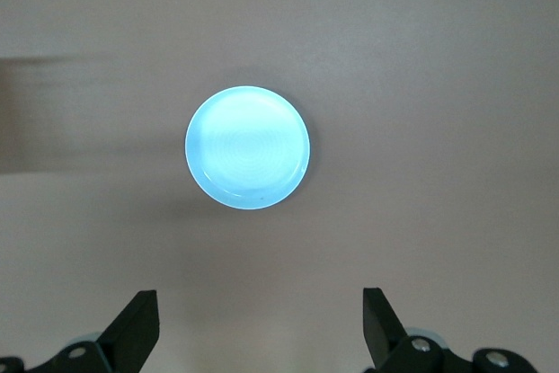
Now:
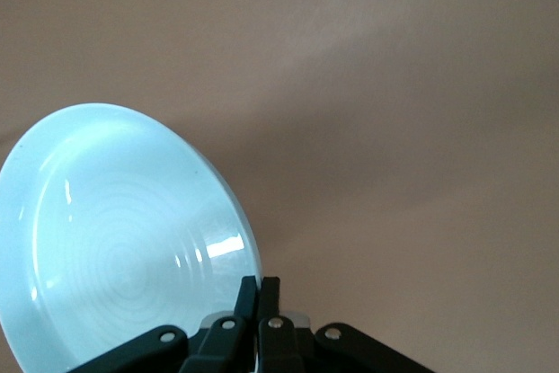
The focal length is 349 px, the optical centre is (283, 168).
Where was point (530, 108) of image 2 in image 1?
[440, 165]
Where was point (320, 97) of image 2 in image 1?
[304, 109]
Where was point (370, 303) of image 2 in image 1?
[291, 268]
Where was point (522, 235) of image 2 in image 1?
[410, 252]
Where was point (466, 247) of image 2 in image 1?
[371, 249]
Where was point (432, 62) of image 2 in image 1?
[386, 112]
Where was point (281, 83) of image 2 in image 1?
[281, 90]
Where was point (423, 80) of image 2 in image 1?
[377, 122]
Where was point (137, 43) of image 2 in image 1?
[190, 26]
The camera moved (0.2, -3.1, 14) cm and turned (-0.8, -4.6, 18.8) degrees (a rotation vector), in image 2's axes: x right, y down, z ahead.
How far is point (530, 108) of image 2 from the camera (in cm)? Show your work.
Same point in image 1: (440, 165)
Lens distortion: small
Without the rotation = (440, 165) rotated by (0.8, 4.6, -18.8) degrees = (464, 103)
Parallax in x = 464 - 530 = -66 px
Pixels from centre = 464 - 283 = 181 px
Depth = (focal length × move right - pixels from centre × move ahead) / parallax = (349 × 0.2 - 181 × 14) / (-66) = (69.8 - 2534) / (-66) = -2464.2 / (-66) = 37.3 cm
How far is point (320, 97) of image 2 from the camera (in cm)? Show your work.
Same point in image 1: (304, 109)
Lens distortion: small
Without the rotation = (304, 109) rotated by (0.8, 4.6, -18.8) degrees = (311, 95)
Parallax in x = 311 - 320 = -9 px, too small to triangulate
Depth by eye ≈ 37.1 cm
